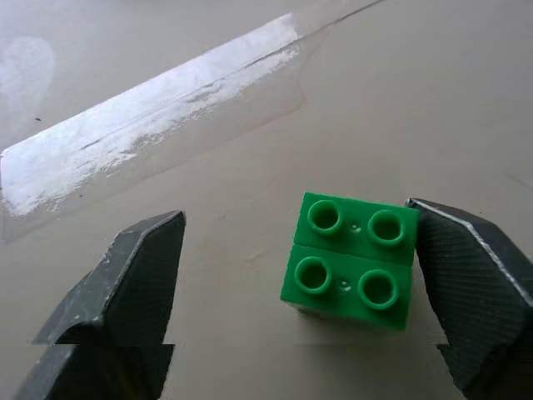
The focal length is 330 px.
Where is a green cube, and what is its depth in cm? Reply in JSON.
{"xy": [350, 260], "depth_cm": 8.8}
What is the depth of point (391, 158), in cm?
12.5
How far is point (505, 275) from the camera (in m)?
0.060
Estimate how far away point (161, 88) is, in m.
0.156
